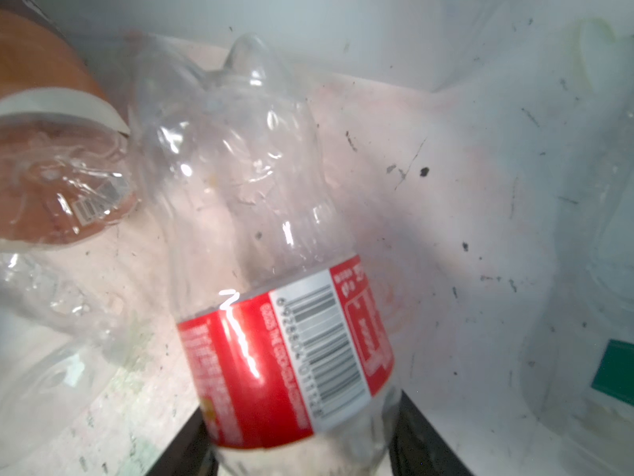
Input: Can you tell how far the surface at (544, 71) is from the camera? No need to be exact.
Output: Maybe 139 millimetres.
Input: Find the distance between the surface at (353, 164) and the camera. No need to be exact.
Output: Looks like 130 millimetres.
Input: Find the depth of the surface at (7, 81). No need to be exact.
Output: Close to 62 millimetres.
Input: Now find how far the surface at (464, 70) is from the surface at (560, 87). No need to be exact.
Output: Estimated: 46 millimetres.
